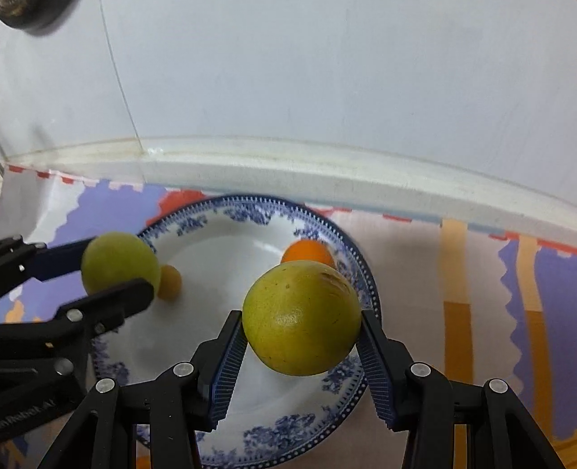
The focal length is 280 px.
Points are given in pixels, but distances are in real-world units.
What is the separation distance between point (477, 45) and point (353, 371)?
0.227 m

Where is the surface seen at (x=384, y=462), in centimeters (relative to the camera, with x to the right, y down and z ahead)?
(5.6, 13.7, 11.7)

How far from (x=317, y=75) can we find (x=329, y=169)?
7.9cm

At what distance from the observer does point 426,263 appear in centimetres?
20.5

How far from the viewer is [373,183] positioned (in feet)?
0.709

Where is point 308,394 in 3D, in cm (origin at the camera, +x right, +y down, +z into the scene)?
(1.1, 9.5, 14.5)

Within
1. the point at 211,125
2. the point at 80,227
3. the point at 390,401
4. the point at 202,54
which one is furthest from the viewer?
the point at 80,227

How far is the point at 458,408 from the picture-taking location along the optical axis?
5.9cm

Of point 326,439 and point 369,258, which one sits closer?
point 326,439

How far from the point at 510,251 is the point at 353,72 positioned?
0.211m

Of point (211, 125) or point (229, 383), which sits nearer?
point (229, 383)

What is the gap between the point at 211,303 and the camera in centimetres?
19.5

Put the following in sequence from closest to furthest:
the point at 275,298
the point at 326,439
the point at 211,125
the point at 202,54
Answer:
the point at 275,298
the point at 326,439
the point at 202,54
the point at 211,125

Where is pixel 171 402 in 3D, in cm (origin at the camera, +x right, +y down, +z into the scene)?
(-3.3, 4.6, 6.2)

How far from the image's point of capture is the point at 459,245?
0.209m

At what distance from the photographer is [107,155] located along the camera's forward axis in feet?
0.911

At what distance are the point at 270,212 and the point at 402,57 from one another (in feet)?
0.537

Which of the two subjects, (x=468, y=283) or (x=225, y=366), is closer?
(x=225, y=366)

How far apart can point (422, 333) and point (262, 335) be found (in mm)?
131

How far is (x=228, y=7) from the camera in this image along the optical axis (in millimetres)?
144

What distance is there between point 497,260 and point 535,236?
5.9 cm

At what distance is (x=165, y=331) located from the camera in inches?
7.13

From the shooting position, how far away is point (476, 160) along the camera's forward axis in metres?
0.184
